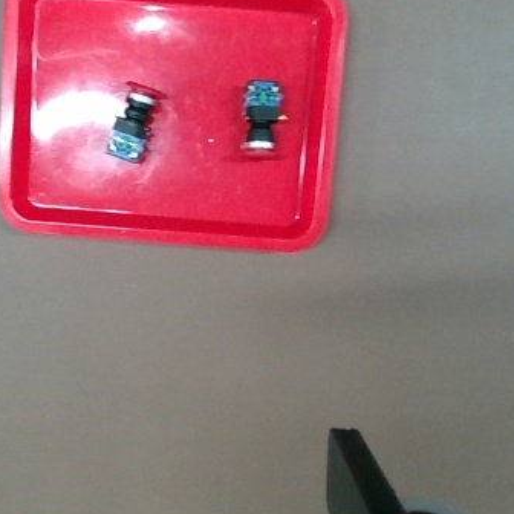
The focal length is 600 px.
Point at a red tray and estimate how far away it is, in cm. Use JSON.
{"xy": [86, 28], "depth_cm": 60.2}
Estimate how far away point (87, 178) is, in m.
0.623
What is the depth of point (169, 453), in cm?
66.4
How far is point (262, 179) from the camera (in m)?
0.622
